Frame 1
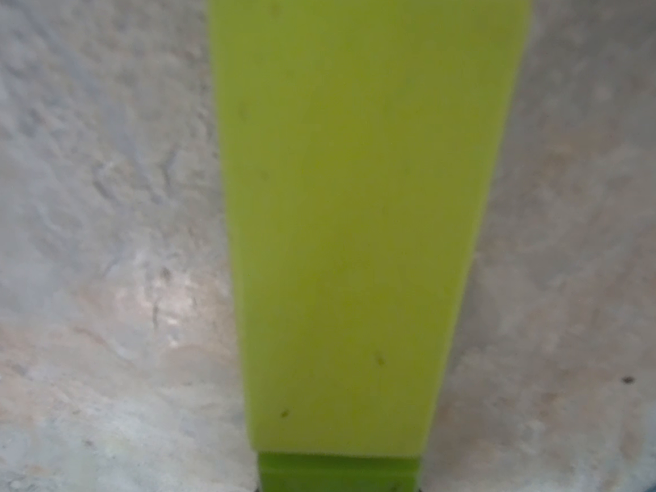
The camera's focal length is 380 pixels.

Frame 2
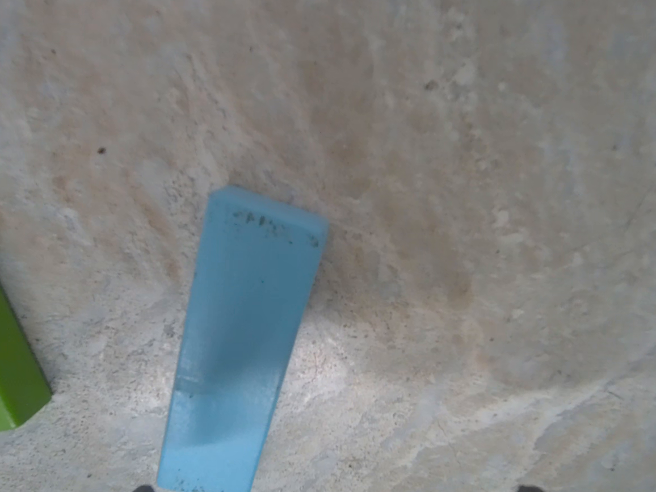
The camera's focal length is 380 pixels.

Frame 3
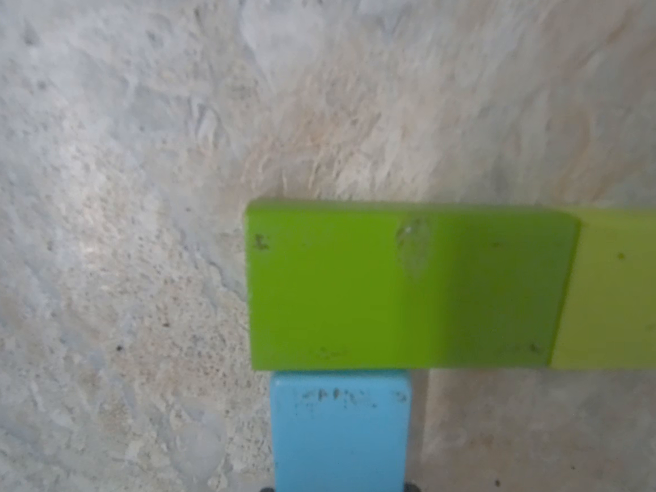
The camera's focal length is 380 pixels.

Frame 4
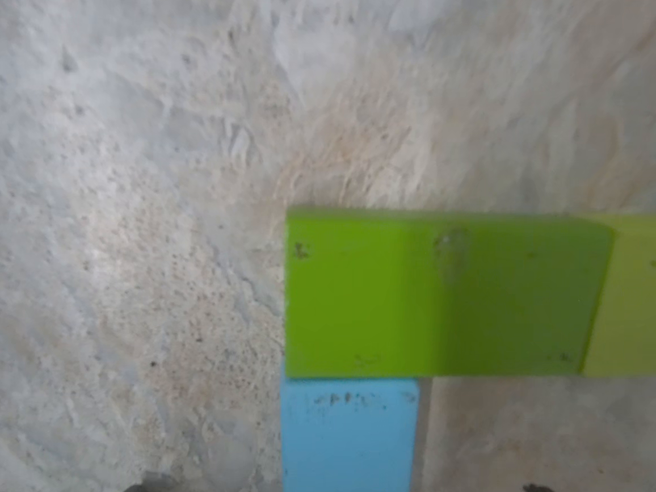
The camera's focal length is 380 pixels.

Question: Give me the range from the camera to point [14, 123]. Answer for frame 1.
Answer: 57 millimetres.

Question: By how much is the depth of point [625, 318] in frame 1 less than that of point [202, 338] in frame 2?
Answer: 31 millimetres.

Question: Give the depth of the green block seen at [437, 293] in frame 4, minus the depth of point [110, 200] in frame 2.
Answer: -31 millimetres.

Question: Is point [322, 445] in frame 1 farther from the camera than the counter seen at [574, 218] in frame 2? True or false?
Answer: False.

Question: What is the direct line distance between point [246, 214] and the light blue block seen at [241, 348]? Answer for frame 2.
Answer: 33 millimetres.

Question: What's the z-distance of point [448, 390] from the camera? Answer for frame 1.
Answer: 75 millimetres.

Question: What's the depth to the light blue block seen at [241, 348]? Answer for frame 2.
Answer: 99 millimetres.

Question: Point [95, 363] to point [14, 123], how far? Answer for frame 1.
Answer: 42 millimetres.

